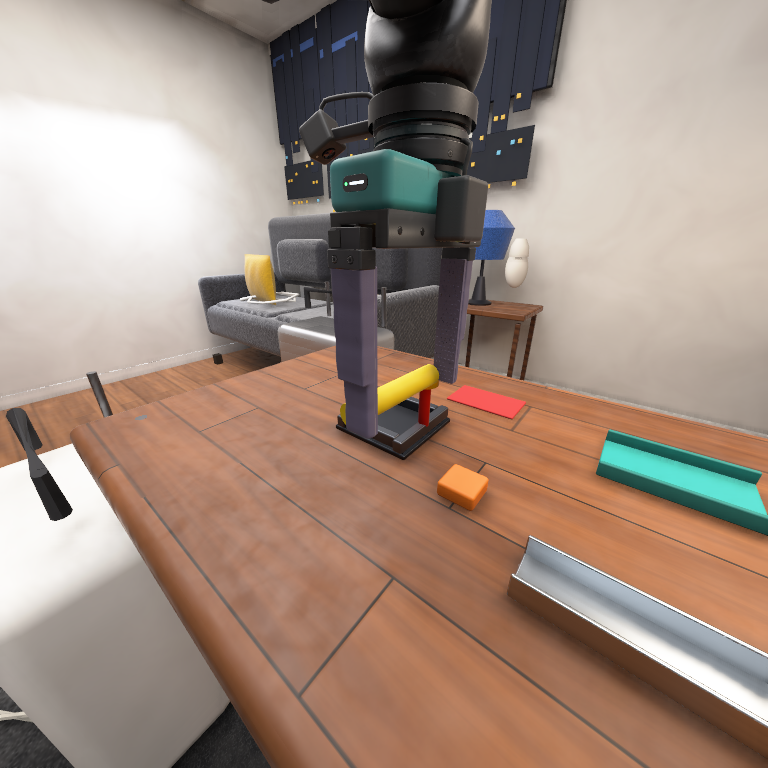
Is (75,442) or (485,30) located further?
(75,442)

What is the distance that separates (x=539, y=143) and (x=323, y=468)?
8.015 ft

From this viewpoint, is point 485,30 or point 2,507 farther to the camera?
point 2,507

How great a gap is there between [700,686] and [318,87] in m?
3.754

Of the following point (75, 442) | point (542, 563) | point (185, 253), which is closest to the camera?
point (542, 563)

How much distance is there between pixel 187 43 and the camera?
2455 mm

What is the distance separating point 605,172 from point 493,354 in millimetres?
1281

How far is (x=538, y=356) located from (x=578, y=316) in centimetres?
37.3

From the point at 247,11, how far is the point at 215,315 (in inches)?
92.95

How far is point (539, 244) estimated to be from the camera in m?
2.122

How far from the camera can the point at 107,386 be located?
2539 millimetres

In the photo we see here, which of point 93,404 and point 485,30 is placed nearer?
point 485,30

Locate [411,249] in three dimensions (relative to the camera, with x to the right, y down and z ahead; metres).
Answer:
(0.190, -0.931, 2.203)

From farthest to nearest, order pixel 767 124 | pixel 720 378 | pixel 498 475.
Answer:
pixel 720 378
pixel 767 124
pixel 498 475

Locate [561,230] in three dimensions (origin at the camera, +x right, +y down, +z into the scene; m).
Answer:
(1.128, -0.976, 2.022)

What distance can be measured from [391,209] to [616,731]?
0.327 meters

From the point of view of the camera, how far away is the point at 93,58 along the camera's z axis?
210.6 cm

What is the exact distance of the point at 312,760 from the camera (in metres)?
0.176

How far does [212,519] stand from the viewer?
33.0 centimetres

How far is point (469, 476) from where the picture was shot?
361mm

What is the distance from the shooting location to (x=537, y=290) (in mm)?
2216

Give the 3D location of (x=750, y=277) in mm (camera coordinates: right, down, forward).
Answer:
(1839, -534, 1596)

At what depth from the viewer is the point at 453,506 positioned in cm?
34.6
